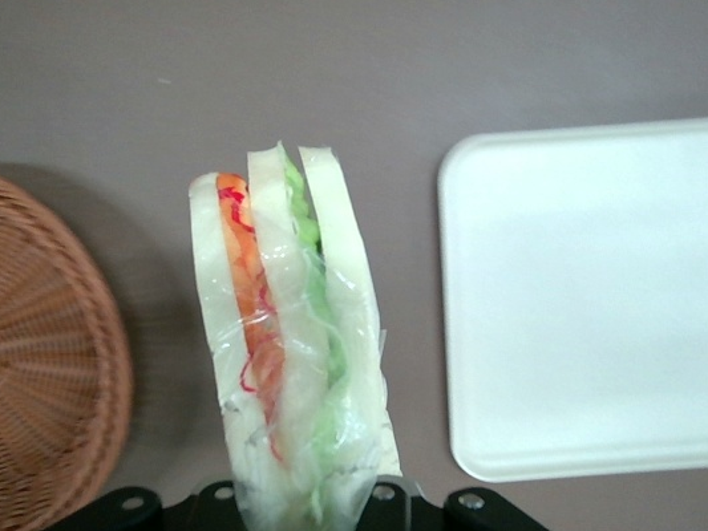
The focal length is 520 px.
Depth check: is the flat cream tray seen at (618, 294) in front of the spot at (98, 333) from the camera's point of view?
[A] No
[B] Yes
[A]
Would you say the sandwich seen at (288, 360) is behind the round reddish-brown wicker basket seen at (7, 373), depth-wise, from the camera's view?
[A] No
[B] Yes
[A]
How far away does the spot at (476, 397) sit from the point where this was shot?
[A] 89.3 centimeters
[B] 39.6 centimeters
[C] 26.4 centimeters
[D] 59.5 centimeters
[B]
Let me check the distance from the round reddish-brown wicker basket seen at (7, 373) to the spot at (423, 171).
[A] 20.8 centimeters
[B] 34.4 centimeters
[B]
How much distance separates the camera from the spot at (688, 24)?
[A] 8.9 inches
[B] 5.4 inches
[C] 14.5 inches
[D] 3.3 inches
[C]
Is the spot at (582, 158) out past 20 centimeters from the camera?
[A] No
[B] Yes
[B]
